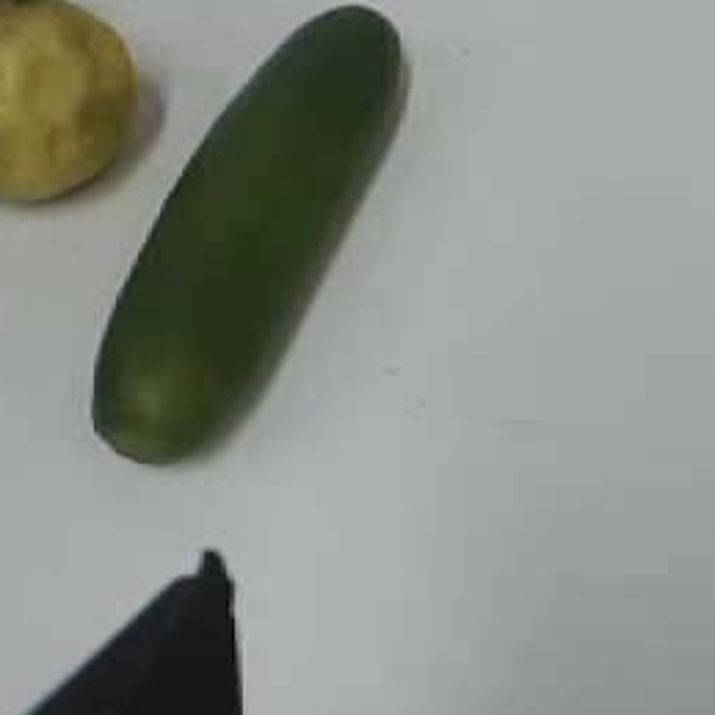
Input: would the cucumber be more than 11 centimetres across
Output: No
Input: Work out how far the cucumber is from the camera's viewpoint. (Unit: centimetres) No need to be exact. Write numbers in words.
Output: Forty centimetres
